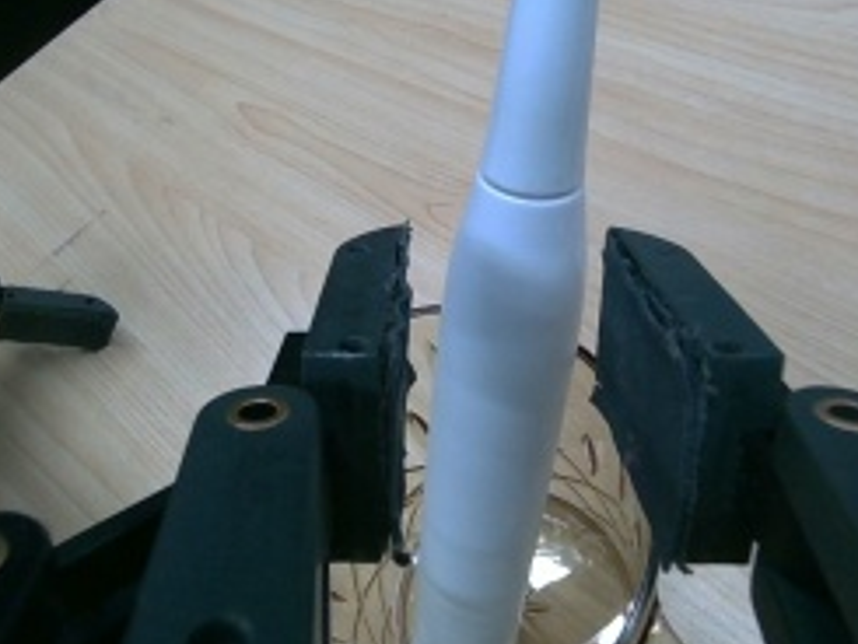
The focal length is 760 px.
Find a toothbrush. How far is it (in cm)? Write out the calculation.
Pixel: (516, 274)
Endpoints: (460, 233), (581, 251)
Span in pixels = √((581 − 460)² + (251 − 233)²) = 122 px
Actual span ≈ 1.4 cm
Distance = focal length × actual span / span in pixels = 760 × 1.4 / 122 = 8.7 cm
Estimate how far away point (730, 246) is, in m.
0.260
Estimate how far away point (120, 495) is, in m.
0.258
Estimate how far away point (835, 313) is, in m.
0.238
